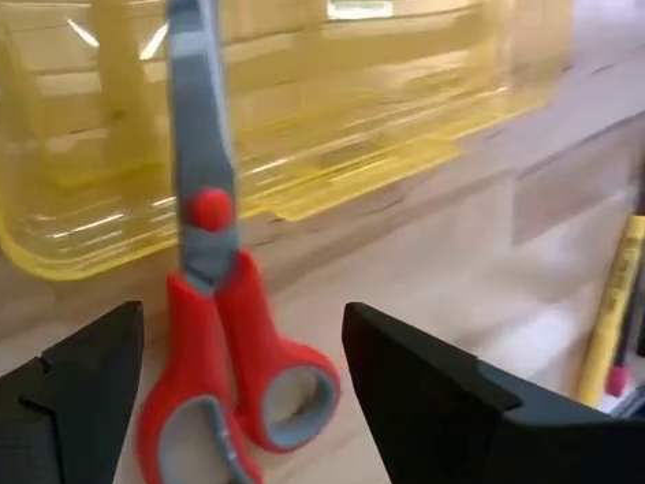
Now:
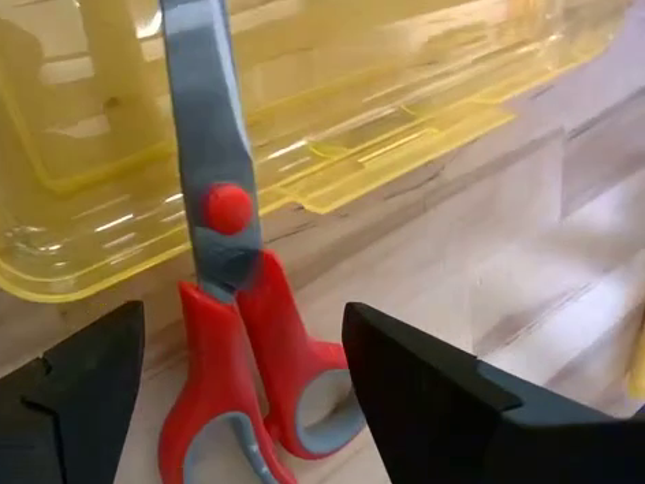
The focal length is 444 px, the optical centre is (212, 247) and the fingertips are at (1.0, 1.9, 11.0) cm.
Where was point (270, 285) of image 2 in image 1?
[246, 283]
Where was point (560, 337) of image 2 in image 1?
[515, 356]
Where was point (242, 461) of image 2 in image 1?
[212, 448]
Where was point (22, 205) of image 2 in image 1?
[33, 196]
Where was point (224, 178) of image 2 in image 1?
[211, 183]
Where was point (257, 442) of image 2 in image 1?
[227, 428]
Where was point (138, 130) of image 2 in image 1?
[137, 141]
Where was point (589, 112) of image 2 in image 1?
[538, 156]
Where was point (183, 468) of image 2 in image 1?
[158, 449]
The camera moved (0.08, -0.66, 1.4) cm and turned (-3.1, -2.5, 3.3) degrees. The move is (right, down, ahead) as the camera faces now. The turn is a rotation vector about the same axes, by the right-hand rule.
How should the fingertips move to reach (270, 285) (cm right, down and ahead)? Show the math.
In image 1: (246, 283)
Lens distortion: small
Without the rotation = (246, 283) rotated by (3.1, 2.5, -3.3) degrees = (267, 256)
Parallax in y = 256 − 285 = -29 px
Pixels from centre = 256 − 247 = 9 px
Depth = (focal length × move down − pixels from centre × move ahead) / parallax = (444 × (-0.66) − 9 × 1.4) / (-29) = (-293.04 − 12.6) / (-29) = -305.64 / (-29) = 10.5 cm
Right of the camera = (x − centre x) × depth / focal length = (270 − 212) × 10.5 / 444 = 1.4 cm
Down from the camera = (y − centre y) × depth / focal length = (285 − 247) × 10.5 / 444 = 0.9 cm
Offset = (right, down, depth) − fingertips = (1.4, 0.9, 10.5) − (1.0, 1.9, 11.0) = (0.4, -1.0, -0.5) cm
If I closed now, would that point be between the fingertips? maybe
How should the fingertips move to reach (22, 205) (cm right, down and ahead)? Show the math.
In image 1: (33, 196)
Lens distortion: small
Without the rotation = (33, 196) rotated by (3.1, 2.5, -3.3) degrees = (51, 182)
Parallax in x = 51 − 22 = 29 px
Pixels from centre = 51 − 212 = -161 px
Depth = (focal length × move right − pixels from centre × move ahead) / parallax = (444 × 0.08 − (-161) × 1.4) / 29 = (35.52 − (-225.4)) / 29 = 260.92 / 29 = 9.0 cm
Right of the camera = (x − centre x) × depth / focal length = (22 − 212) × 9.0 / 444 = -3.9 cm
Down from the camera = (y − centre y) × depth / focal length = (205 − 247) × 9.0 / 444 = -0.9 cm
Offset = (right, down, depth) − fingertips = (-3.9, -0.9, 9.0) − (1.0, 1.9, 11.0) = (-4.9, -2.8, -2.0) cm
If I closed now, would that point be between the fingertips? no
